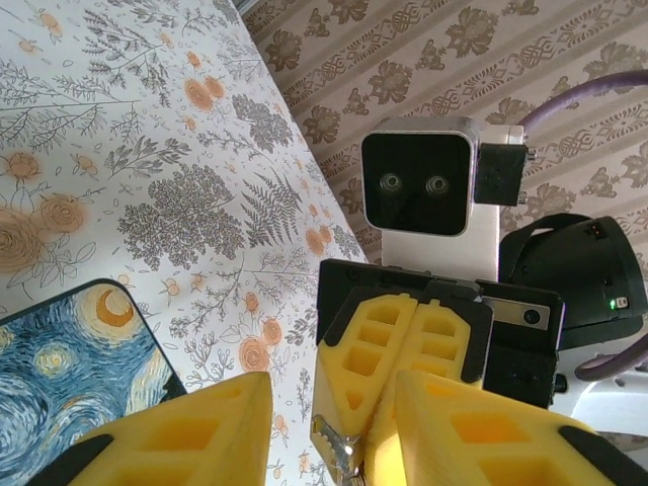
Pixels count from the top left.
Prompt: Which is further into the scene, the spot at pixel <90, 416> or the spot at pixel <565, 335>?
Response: The spot at pixel <565, 335>.

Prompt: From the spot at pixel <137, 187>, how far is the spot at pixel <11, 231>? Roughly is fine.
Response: About 11 cm.

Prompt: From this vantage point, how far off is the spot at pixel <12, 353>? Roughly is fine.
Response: About 16 cm.

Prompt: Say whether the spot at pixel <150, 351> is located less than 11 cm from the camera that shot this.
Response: No.

